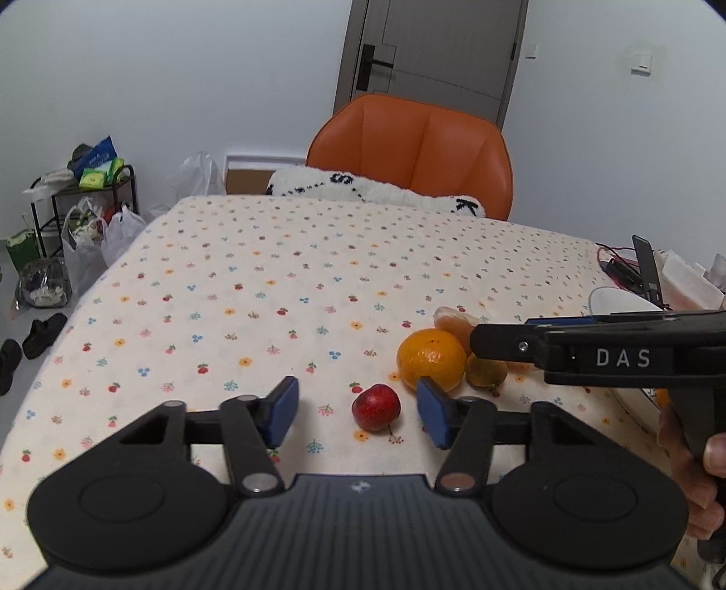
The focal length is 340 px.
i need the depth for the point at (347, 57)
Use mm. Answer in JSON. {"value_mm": 1246}
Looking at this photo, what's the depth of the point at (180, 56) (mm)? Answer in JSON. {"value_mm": 1086}
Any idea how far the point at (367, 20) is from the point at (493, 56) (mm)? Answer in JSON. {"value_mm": 672}
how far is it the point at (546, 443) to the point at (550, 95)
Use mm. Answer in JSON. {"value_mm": 1657}
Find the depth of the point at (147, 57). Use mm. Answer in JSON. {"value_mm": 1034}
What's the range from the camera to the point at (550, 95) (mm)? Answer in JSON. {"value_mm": 1133}
